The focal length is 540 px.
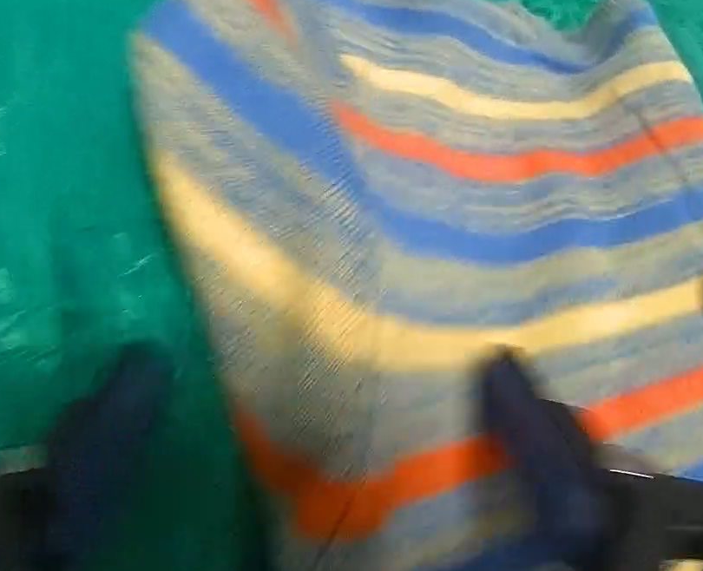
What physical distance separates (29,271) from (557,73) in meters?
0.17

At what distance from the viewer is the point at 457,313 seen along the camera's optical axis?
11.8 centimetres

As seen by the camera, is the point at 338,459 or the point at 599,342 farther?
the point at 599,342

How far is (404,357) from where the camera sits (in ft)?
0.36

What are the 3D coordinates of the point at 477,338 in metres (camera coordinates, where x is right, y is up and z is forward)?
(0.028, -0.012, 0.118)

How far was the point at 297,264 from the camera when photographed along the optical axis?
4.18 inches

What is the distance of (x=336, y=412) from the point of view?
101 millimetres

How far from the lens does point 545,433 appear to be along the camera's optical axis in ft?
0.29

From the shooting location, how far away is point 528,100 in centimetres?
15.6

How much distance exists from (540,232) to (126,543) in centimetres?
12.4

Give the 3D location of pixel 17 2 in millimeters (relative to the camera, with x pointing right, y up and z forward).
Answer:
(-105, 85, 126)

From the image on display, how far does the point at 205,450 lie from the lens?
0.361 ft

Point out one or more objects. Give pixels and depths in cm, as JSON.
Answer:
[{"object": "striped garment", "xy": [456, 226], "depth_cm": 12.7}]

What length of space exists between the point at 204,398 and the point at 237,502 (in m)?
0.02

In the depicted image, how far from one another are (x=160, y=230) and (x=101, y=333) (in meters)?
0.03

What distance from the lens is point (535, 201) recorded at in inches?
5.46
